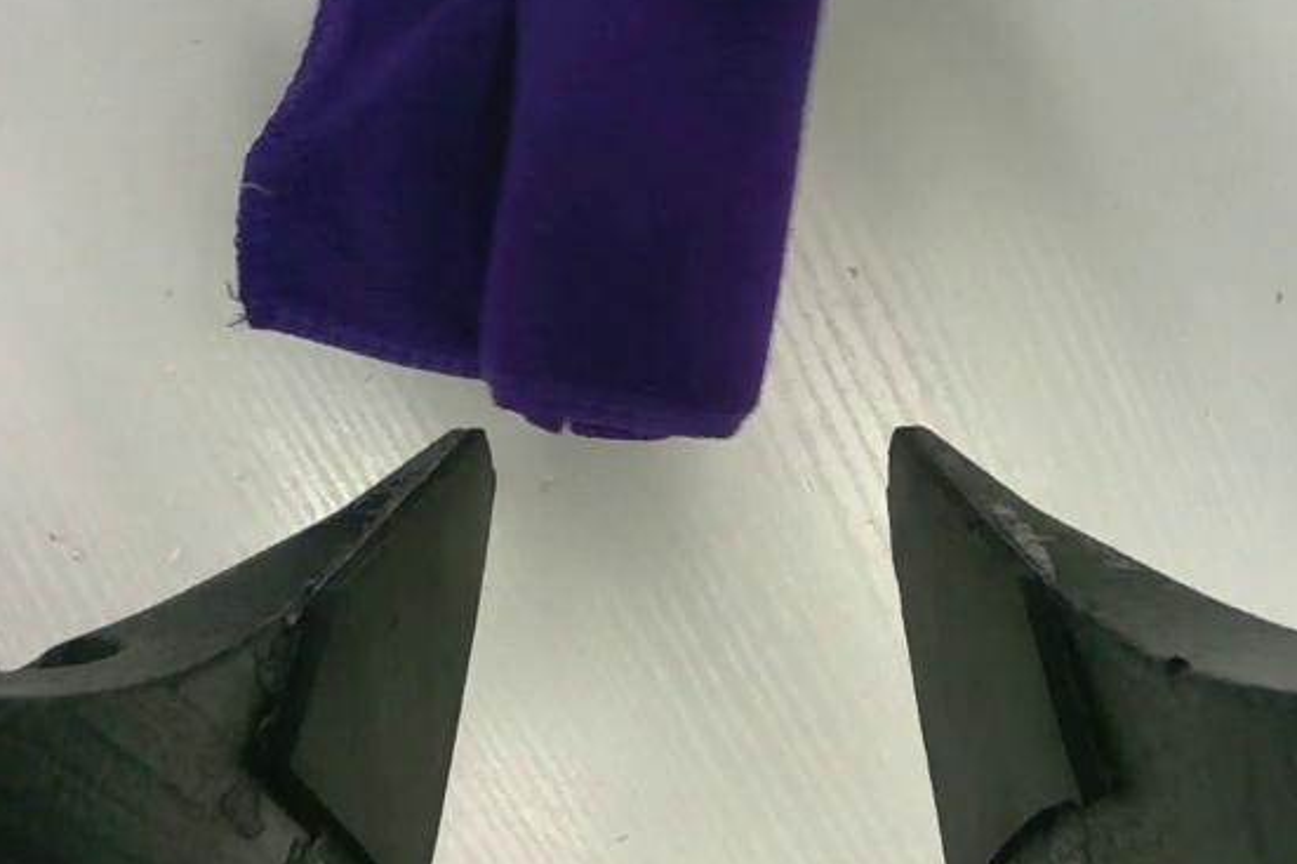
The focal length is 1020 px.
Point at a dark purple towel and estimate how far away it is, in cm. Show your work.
Location: (667, 41)
Edges: (515, 92), (802, 105)
Span in the image = sqrt((802 - 515)^2 + (105 - 92)^2) = 287 px
Physical span ≈ 5.5 cm
Distance = focal length * physical span / span in the image = 1020 * 5.5 / 287 = 19.5 cm
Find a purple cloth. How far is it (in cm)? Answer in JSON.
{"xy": [606, 288], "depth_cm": 19.0}
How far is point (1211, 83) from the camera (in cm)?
24.4
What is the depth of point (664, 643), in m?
0.23
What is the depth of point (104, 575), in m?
0.22
